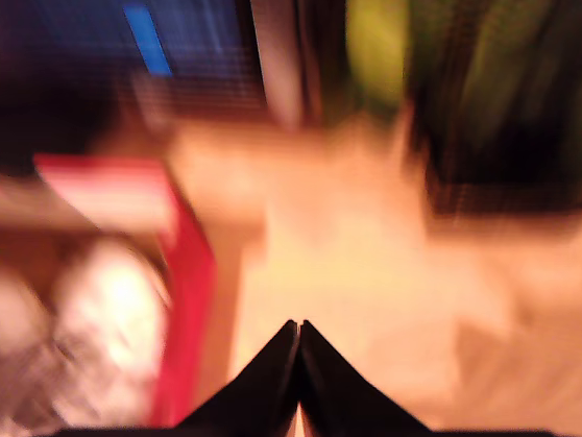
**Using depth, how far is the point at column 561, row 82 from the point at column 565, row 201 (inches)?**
4.7 inches.

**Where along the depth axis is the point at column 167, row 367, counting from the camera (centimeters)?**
27.1 centimeters.

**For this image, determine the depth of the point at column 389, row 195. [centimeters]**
40.8 centimeters.

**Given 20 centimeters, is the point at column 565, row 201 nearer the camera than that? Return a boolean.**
False

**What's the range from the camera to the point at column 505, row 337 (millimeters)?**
340 millimeters.

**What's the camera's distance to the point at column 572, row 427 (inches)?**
12.1 inches.

